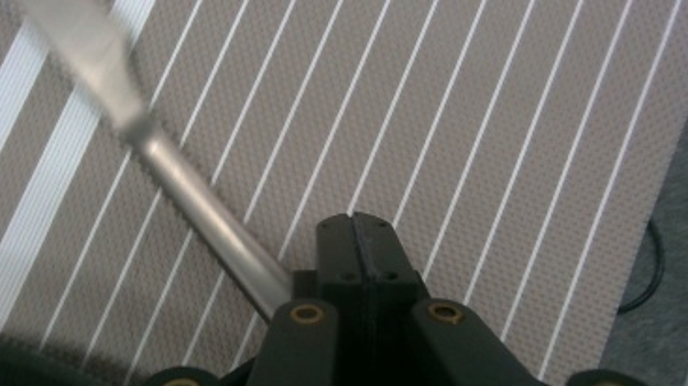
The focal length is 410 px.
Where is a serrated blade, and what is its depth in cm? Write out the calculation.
Location: (89, 42)
Edge pixels: (68, 66), (118, 26)
Size in the image = √((118 − 68)² + (66 − 26)²) = 64 px
True size ≈ 1.8 cm
Distance from the camera = focal length × true size / size in the image = 410 × 1.8 / 64 = 11.5 cm
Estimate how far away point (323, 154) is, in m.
0.115
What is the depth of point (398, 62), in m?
0.117
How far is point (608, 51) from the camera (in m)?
0.117
